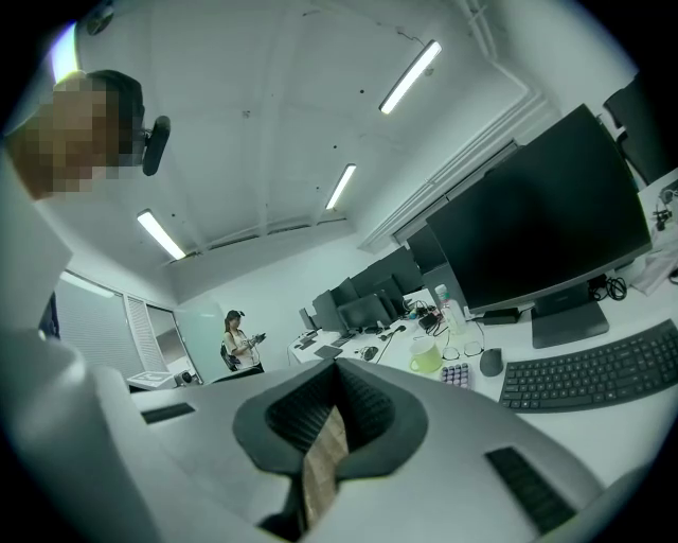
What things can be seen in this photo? There are monitors, a black keyboard, a mouse, a small keypad, a mug, a bottle, glasses, ceiling lights, a gripper holding a thin brown object, and two people.
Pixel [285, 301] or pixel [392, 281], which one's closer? It looks like pixel [392, 281] is nearer.
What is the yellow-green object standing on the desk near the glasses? a mug
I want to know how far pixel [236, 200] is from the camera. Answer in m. Depth: 2.52 m.
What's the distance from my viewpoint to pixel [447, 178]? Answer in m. 2.38 m from the camera.
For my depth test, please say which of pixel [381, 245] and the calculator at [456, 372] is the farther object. Looks like pixel [381, 245].
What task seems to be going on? holding a thin brown object in the gripper by a desk
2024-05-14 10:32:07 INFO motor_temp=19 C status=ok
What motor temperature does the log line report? The log line reports a motor temperature of 19 C.
